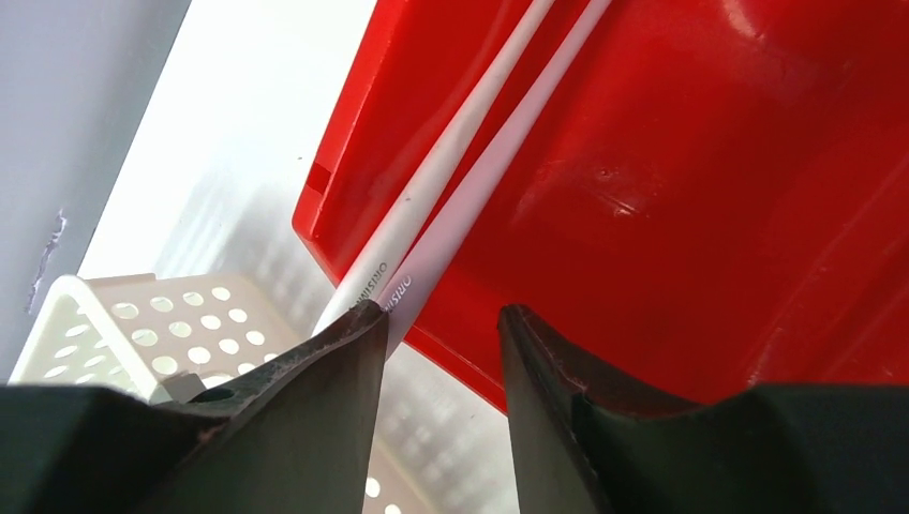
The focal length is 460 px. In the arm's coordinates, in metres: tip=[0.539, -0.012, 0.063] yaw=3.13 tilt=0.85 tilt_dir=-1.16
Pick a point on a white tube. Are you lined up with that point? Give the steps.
White tube: at (373, 267)
Where the gripper would land if lowered vertically: (485, 290)
Offset right in the picture ≈ -0.016 m
Offset up in the picture ≈ 0.015 m
Picture right, in the arm's axes = (cos(yaw), sin(yaw)) = (cos(3.13), sin(3.13)) = (-1.000, 0.012)
Picture up, in the arm's axes = (-sin(yaw), cos(yaw)) = (-0.012, -1.000)
Move = offset right × picture right + offset up × picture up = -0.016 × (-1.000, 0.012) + 0.015 × (-0.012, -1.000) = (0.016, -0.015) m
Goal = tip + move = (0.539, -0.012) + (0.016, -0.015) = (0.555, -0.027) m
Distance to move = √(0.016² + (-0.015)²) = 0.022 m
Lined up (within 0.02 m)? 0.022 ≥ 0.02, so no
